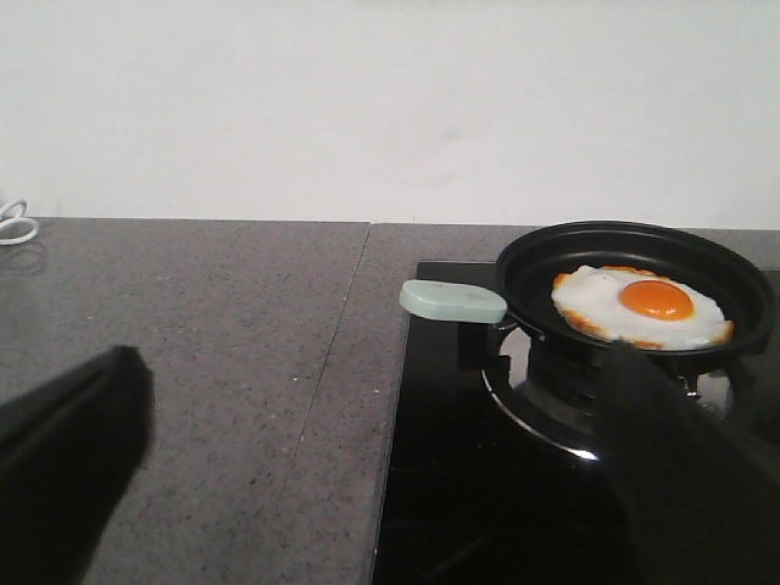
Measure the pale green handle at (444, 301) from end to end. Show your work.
Physical span ≈ 6.3 cm
Edges: (399, 296), (506, 308)
Span in pixels = √((506 - 399)² + (308 - 296)²) = 108 px
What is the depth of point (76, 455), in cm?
7.5
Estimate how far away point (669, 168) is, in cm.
63.3
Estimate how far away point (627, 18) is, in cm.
56.4
